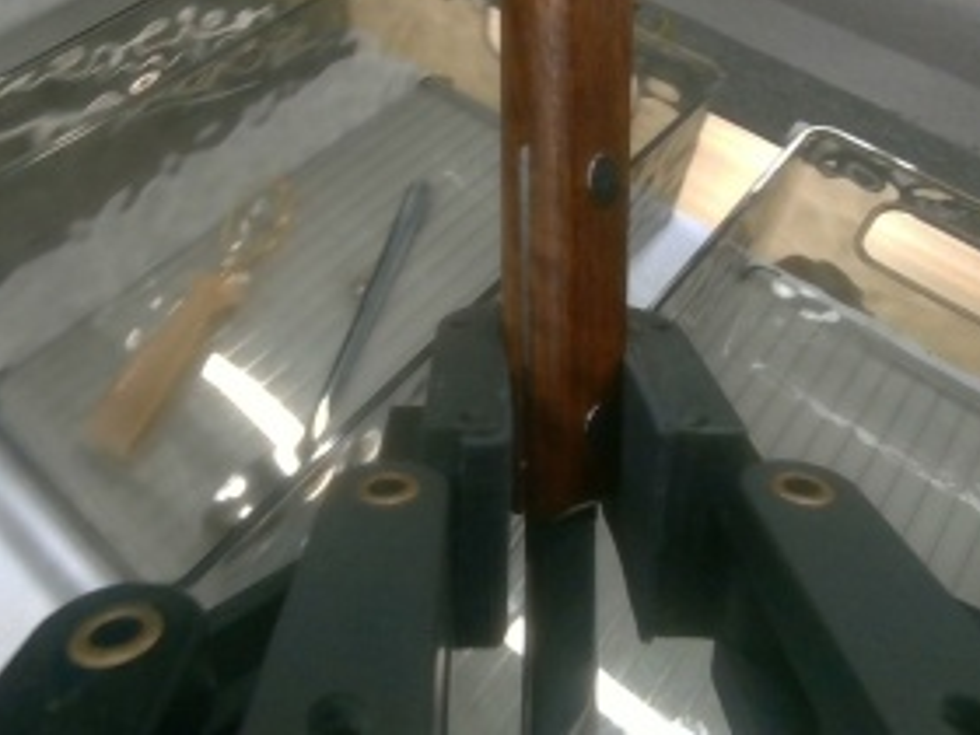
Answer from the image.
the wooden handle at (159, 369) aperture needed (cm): 2.0
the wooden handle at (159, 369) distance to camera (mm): 277
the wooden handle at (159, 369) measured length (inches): 3.1
